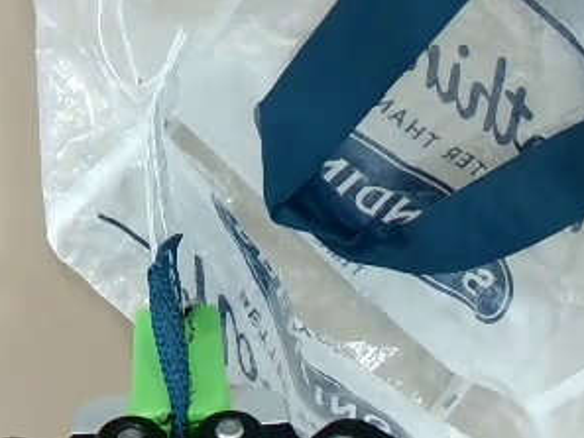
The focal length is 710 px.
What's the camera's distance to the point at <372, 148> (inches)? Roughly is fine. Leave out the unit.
10
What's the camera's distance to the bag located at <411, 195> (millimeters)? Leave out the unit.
268
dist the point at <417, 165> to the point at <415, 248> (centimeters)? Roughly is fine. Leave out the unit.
3
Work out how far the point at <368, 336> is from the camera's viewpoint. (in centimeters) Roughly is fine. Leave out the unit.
33
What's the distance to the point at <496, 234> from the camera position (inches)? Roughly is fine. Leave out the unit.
10
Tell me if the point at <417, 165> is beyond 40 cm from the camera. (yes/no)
no
